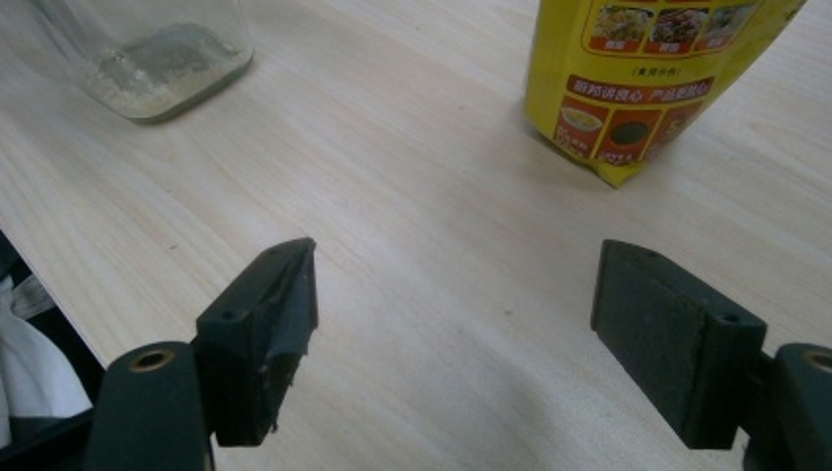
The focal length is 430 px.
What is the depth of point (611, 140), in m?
0.158
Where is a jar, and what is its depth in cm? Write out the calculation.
Location: (154, 53)
Opposite edges: (65, 60), (250, 60)
Apparent size = 250 - 65 = 185 px
True size: about 9.8 cm
Depth = focal length * true size / apparent size = 430 * 9.8 / 185 = 22.8 cm
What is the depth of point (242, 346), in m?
0.061
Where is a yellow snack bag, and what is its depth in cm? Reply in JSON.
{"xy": [636, 59], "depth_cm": 13.1}
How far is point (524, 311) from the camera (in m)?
0.145
